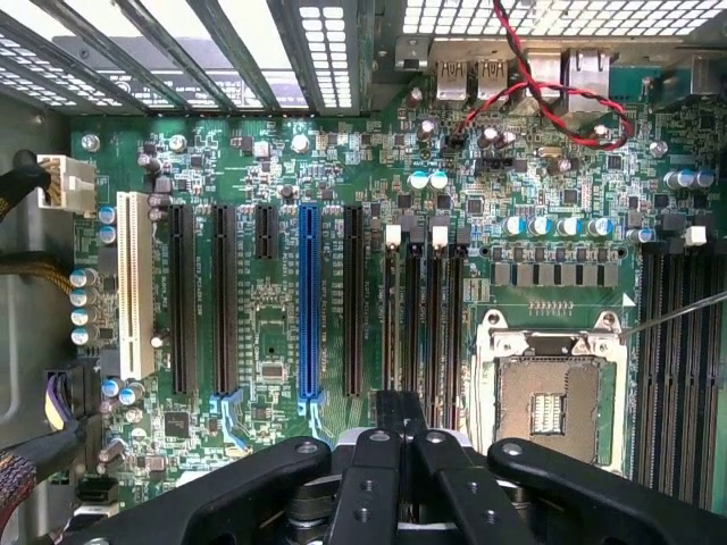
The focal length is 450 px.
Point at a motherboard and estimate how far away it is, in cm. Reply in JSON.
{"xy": [291, 267], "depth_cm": 21.6}
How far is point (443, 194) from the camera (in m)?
0.214
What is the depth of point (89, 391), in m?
0.208
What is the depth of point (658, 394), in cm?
21.8
